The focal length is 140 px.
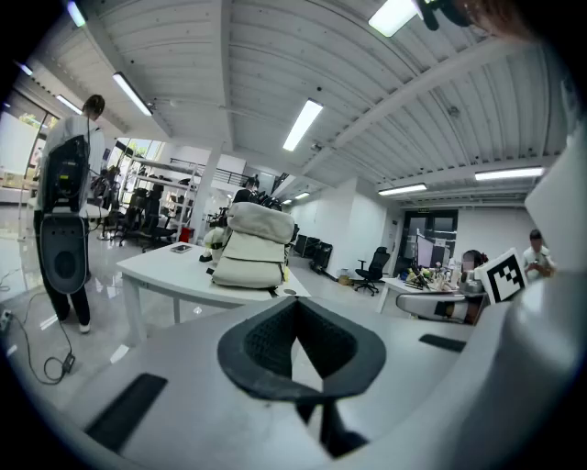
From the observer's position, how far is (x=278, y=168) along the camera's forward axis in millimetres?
3638

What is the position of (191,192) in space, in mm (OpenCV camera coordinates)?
(-2624, -1011, 2982)

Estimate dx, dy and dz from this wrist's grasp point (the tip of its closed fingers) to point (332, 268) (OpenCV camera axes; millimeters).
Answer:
(1022, 938, 3504)

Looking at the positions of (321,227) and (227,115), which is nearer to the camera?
(227,115)

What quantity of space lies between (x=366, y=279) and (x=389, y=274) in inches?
72.16

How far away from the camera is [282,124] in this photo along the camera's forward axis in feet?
7.085

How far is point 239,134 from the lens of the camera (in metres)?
2.722

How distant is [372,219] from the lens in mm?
3747

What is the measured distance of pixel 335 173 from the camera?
370.4cm

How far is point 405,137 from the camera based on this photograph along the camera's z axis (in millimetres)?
1657

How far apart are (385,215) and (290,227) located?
4469mm

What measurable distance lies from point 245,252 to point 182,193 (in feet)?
13.004

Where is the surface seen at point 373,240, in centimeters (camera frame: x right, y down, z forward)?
(235.6, 24.0, 379.0)

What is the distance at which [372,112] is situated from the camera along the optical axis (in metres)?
1.336

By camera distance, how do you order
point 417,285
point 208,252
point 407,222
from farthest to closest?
1. point 407,222
2. point 417,285
3. point 208,252

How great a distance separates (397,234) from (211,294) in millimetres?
5487

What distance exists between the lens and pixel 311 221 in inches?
201.29

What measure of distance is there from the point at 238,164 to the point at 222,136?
145.5 centimetres

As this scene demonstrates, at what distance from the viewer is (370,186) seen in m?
3.669

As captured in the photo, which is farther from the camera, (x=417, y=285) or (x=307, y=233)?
(x=307, y=233)

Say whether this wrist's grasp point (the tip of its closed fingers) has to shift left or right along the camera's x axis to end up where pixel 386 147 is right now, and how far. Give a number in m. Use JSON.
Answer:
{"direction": "right", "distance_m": 1.733}

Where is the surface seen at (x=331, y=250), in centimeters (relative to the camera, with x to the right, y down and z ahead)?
(105.0, 51.5, 382.5)

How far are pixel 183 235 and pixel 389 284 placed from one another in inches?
150.32

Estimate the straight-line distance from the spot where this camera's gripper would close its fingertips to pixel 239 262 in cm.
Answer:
44.1

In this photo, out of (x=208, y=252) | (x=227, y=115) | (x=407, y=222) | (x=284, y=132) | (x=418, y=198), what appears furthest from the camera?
(x=407, y=222)

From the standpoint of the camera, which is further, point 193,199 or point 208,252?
point 193,199

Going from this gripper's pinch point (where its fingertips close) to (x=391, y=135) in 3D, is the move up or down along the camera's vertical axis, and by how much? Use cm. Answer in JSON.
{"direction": "up", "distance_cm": 167.5}
